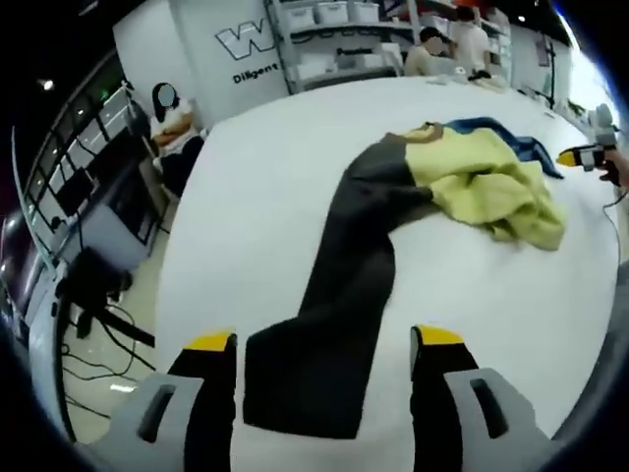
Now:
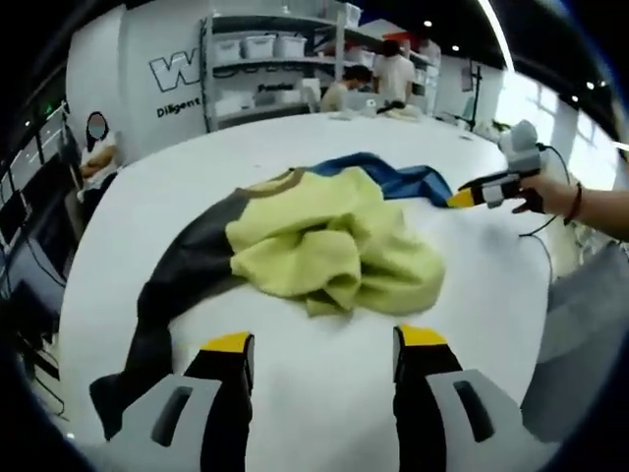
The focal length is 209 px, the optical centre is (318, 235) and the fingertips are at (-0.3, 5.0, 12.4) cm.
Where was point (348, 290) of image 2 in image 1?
[529, 219]
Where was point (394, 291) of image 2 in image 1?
[543, 228]
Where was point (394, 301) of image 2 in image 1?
[543, 236]
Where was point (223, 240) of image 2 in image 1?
[406, 174]
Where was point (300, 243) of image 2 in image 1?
[471, 183]
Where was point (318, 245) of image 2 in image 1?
[493, 184]
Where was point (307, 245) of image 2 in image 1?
[481, 184]
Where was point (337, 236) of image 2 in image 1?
[507, 178]
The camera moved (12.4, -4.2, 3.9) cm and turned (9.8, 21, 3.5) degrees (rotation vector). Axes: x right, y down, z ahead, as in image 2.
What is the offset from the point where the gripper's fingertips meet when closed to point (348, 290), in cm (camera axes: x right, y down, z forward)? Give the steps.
In image 1: (529, 219)
Lens distortion: too large to triangulate
Estimated depth ≈ 16.3 cm
Right of the camera = (x - centre x) * depth / focal length = (348 - 318) * 16.3 / 209 = 2.3 cm
Down from the camera = (y - centre y) * depth / focal length = (290 - 235) * 16.3 / 209 = 4.3 cm
Offset = (right, down, depth) - fingertips = (2.3, 4.3, 16.3) - (-0.3, 5.0, 12.4) = (2.6, -0.7, 3.9) cm
Between the fingers? no
